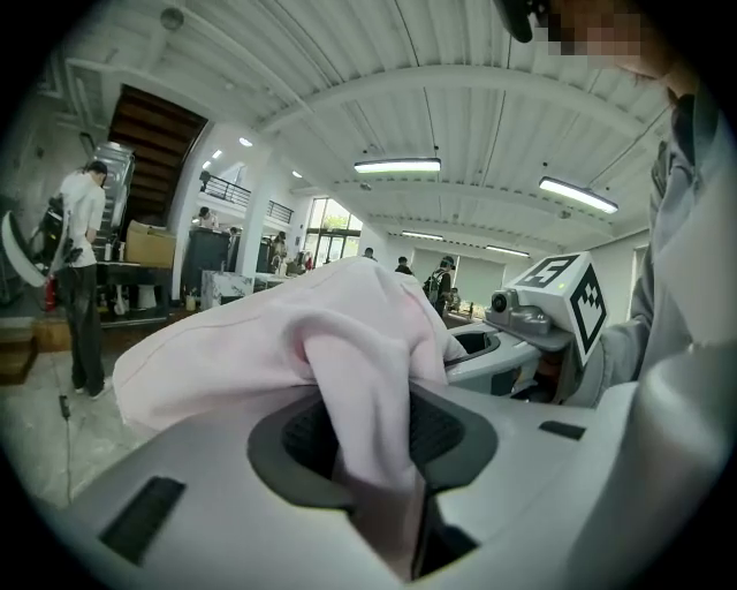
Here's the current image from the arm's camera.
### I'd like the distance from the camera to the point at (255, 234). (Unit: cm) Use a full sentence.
The point at (255, 234) lies at roughly 208 centimetres from the camera.

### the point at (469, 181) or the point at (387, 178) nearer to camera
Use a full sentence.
Of the point at (469, 181) and the point at (387, 178), the lower depth value goes to the point at (469, 181).

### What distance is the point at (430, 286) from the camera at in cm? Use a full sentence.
The distance between the lens and the point at (430, 286) is 261 centimetres.

